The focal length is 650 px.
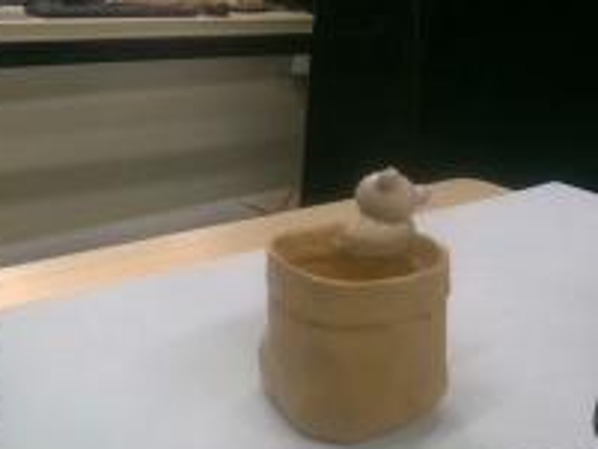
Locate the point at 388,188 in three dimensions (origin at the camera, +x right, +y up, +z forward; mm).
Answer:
(38, 15, 286)

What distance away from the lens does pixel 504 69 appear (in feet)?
4.719

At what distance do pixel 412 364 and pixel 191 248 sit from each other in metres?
0.274

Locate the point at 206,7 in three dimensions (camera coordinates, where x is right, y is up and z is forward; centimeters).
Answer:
(-25.2, 58.1, 176.7)

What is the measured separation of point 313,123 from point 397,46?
0.819 feet

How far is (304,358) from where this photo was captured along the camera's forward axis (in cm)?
25.8

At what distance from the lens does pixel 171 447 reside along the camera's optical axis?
10.18 inches

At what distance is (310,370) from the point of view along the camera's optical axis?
0.847 feet

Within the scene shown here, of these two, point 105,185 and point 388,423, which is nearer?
point 388,423

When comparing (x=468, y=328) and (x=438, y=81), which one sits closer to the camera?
(x=468, y=328)

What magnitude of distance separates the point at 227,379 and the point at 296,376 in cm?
5.8

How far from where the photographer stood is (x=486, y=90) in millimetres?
1482

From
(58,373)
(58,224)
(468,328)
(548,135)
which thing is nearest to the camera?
(58,373)

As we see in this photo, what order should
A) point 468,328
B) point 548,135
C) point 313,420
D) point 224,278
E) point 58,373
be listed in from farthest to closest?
point 548,135 > point 224,278 > point 468,328 > point 58,373 > point 313,420

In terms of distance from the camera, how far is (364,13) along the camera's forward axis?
141.4 cm

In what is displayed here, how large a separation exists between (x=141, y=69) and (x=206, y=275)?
1.220m

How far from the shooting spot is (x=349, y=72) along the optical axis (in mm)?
1447

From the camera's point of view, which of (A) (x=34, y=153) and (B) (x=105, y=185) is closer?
(A) (x=34, y=153)

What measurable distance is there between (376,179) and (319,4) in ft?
3.770

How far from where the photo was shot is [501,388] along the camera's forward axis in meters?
0.324

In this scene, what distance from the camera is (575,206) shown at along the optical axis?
608mm

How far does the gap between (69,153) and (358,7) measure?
0.716 meters

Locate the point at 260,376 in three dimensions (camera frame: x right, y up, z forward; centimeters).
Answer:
(-1.9, -7.2, 30.3)
